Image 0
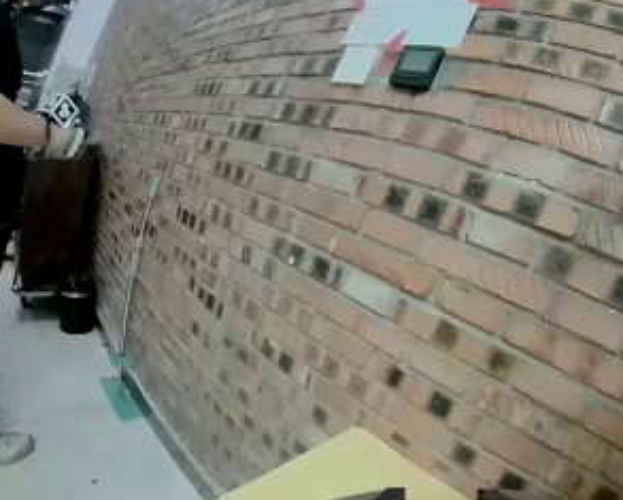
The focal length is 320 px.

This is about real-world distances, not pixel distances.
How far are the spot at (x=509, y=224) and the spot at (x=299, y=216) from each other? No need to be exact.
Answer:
0.45 meters
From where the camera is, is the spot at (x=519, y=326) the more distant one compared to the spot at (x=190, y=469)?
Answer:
nope
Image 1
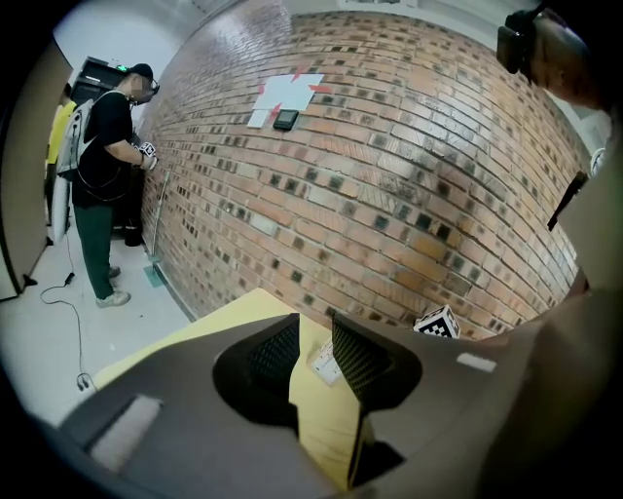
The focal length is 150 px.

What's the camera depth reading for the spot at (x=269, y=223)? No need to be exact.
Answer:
0.56 meters
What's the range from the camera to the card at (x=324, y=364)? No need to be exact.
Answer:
0.34 meters
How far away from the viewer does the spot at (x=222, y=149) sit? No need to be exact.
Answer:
0.60 meters
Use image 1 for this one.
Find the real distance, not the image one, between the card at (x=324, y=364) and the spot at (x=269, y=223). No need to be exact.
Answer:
0.51 meters
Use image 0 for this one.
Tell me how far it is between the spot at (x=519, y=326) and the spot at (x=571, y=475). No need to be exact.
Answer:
0.26 meters
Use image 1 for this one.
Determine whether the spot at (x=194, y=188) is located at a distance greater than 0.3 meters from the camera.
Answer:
yep
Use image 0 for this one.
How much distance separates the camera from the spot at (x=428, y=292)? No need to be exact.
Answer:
0.51 meters
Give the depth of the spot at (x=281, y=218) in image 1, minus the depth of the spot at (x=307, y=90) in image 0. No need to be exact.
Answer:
-0.25 meters
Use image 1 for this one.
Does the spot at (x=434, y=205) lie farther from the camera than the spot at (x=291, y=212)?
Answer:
nope
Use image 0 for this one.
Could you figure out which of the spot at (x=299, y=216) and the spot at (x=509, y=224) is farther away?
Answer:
the spot at (x=299, y=216)
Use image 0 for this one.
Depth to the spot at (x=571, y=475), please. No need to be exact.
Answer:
0.29 meters
